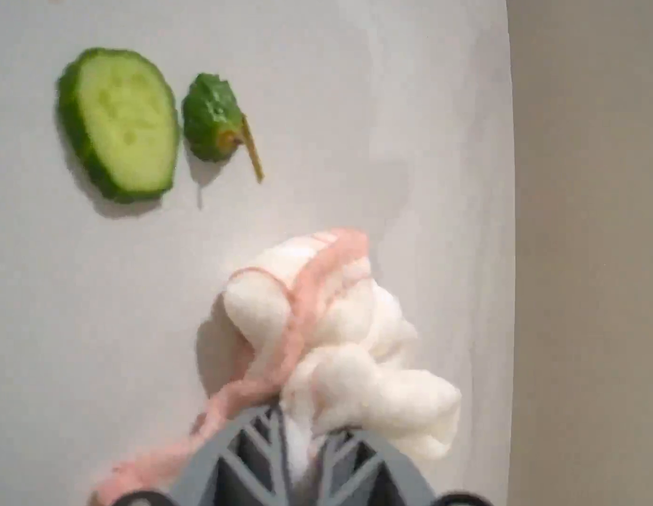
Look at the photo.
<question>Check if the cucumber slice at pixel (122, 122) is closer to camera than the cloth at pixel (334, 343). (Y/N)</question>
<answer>Y</answer>
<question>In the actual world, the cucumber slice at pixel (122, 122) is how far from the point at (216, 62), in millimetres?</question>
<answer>40 mm</answer>
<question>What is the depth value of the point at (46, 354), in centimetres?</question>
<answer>7.5 cm</answer>
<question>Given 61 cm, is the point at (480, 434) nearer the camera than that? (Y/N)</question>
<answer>Y</answer>
